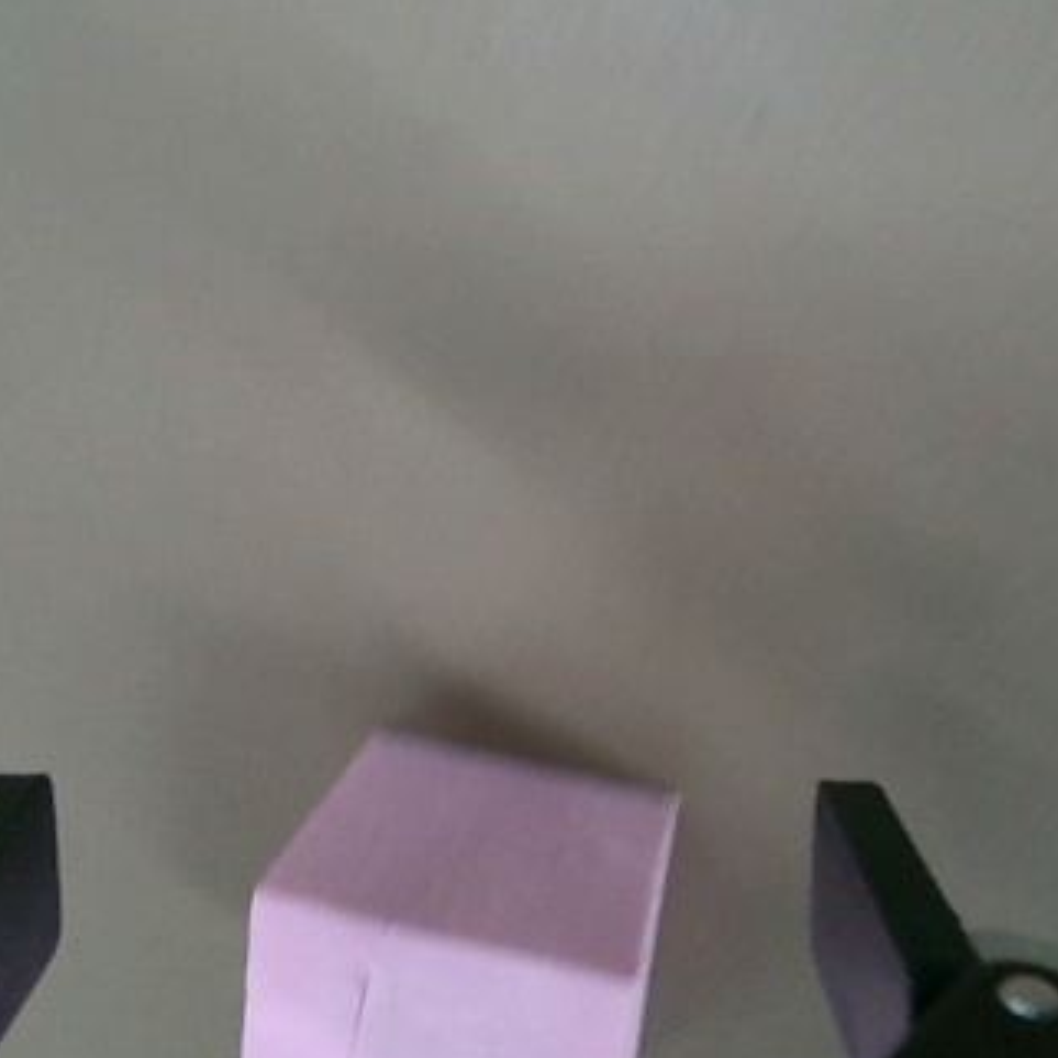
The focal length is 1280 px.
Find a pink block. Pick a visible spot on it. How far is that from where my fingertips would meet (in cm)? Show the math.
Where the fingertips would meet: at (434, 853), depth: about 16.4 cm
Pink block: at (456, 917), depth: about 20.9 cm
Ahead = object depth - fingertip depth = 20.9 - 16.4 = 4.5 cm
Right of the fingertips: about 0.1 cm
Down from the fingertips: about 2.8 cm
Total distance = sqrt(ahead^2 + right^2 + down^2) = sqrt(4.5^2 + 0.1^2 + 2.8^2) = 5.3 cm
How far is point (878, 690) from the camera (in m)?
0.239
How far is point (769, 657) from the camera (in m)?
0.242
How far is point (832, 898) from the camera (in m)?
0.140
